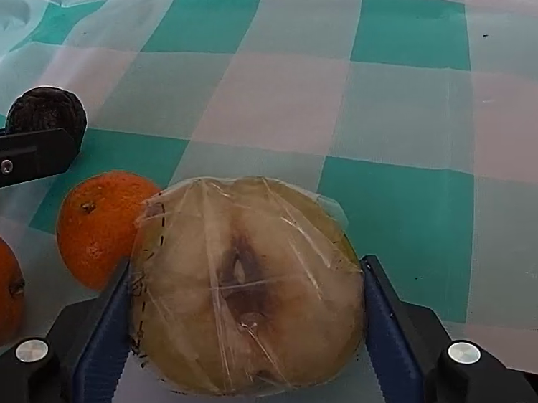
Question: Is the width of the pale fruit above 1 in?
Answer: yes

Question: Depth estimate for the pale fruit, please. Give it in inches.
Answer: 4.1

